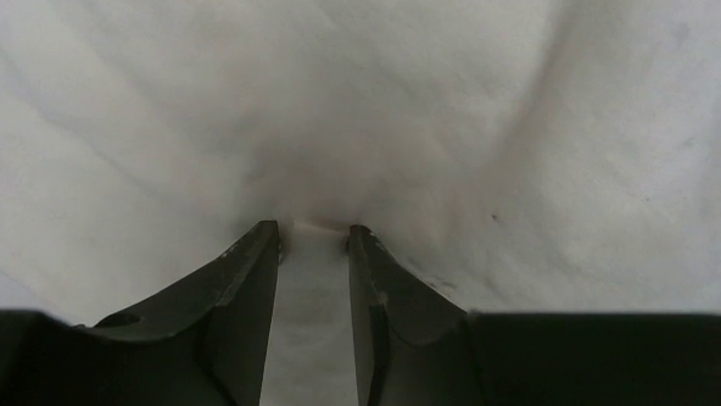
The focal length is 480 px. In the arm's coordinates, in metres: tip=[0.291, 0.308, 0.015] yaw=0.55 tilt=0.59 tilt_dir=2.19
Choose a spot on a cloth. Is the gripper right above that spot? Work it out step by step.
Cloth: at (468, 71)
Spot straight below the gripper: (311, 238)
Offset right in the image ~ 0.043 m
Offset up in the image ~ 0.052 m
Image right, in the arm's axes = (cos(yaw), sin(yaw)) = (cos(0.55), sin(0.55)) = (0.853, 0.523)
Image up, in the arm's axes = (-sin(yaw), cos(yaw)) = (-0.523, 0.853)
Move = offset right * image right + offset up * image up = 0.043 * (0.853, 0.523) + 0.052 * (-0.523, 0.853) = (0.009, 0.067) m
New position = tip + move = (0.291, 0.308) + (0.009, 0.067) = (0.300, 0.375) m
Distance to move = sqrt(0.009**2 + 0.067**2) = 0.068 m
Lined up (within 0.02 m)? 0.068 >= 0.02, so no
